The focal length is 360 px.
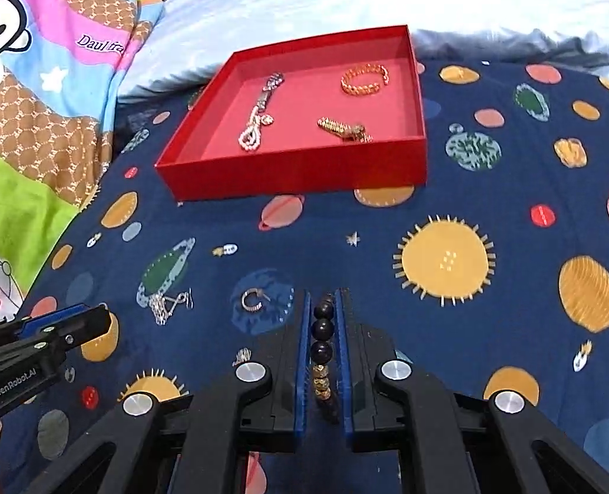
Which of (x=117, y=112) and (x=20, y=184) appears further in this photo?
(x=117, y=112)

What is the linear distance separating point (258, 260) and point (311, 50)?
30.5 centimetres

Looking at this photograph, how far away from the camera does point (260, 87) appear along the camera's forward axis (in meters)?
0.45

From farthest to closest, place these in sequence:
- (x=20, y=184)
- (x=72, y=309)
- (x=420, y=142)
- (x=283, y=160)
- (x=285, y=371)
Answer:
(x=20, y=184) → (x=283, y=160) → (x=420, y=142) → (x=72, y=309) → (x=285, y=371)

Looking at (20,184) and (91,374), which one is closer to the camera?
(91,374)

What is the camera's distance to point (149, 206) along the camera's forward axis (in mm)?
362

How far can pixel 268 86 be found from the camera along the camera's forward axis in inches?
16.86

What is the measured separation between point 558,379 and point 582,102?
310mm

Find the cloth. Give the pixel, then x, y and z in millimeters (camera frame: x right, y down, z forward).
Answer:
(528, 346), at (135, 64, 187)

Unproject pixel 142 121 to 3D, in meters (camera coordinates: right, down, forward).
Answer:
(-0.305, -0.227, 0.605)

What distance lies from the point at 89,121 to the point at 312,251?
444mm

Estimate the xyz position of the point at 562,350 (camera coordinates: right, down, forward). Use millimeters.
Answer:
(156, 68, 177)

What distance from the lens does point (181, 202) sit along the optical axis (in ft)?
1.15

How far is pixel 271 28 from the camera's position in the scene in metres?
0.49

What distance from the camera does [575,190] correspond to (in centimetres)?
23.6

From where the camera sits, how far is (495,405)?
0.06 m

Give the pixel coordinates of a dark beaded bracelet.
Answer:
(321,349)

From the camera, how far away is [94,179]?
46.4cm

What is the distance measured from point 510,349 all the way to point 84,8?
912 mm
